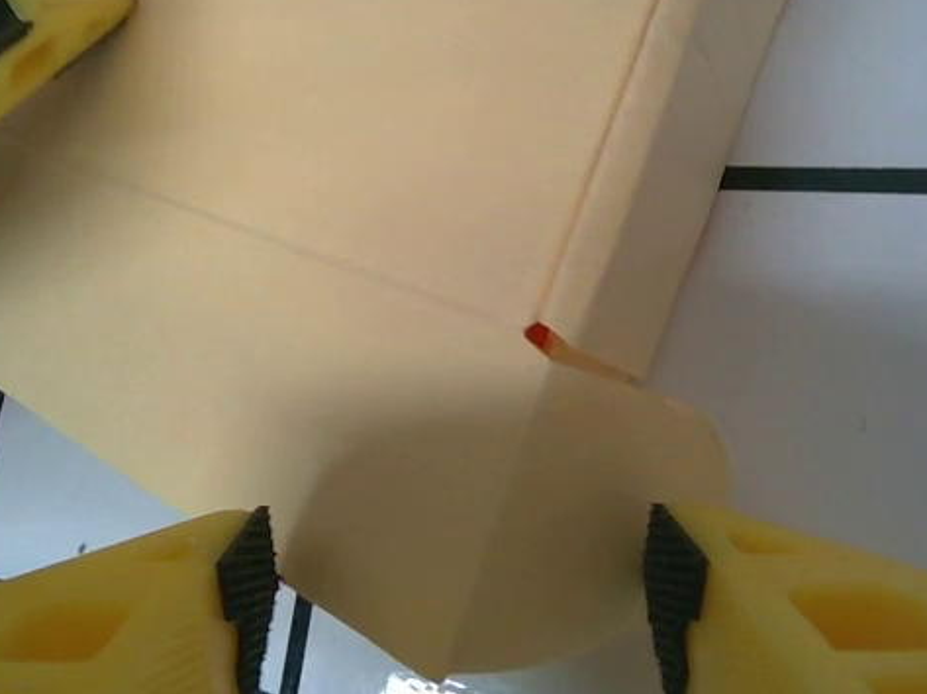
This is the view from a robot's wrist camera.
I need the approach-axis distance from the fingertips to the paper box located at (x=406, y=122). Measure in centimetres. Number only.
3.2
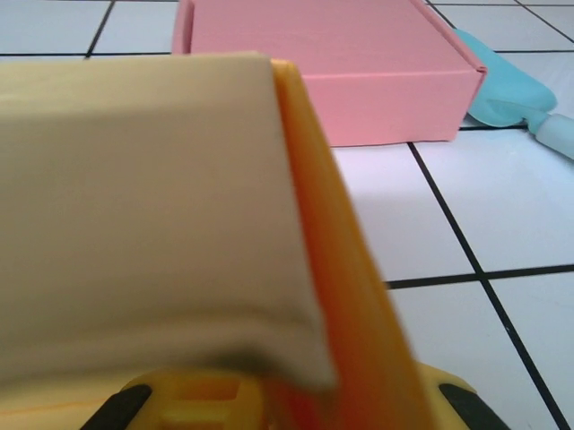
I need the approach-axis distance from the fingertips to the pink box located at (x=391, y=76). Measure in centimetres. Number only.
11.4
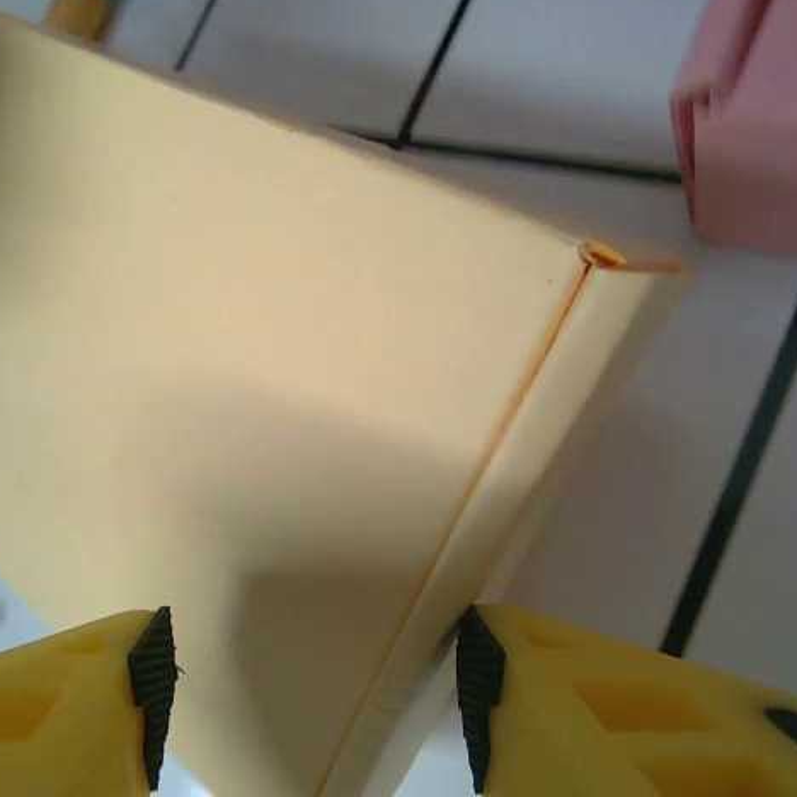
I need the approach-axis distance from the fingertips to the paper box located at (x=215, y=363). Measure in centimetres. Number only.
2.4
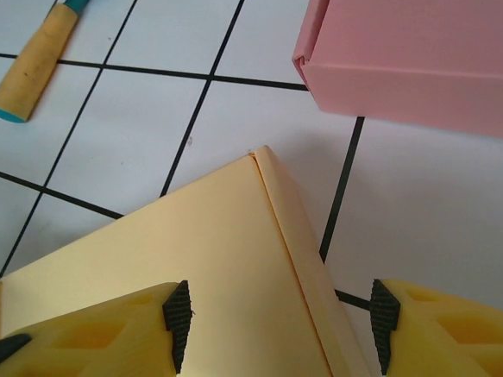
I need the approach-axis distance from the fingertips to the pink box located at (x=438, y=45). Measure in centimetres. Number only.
6.9
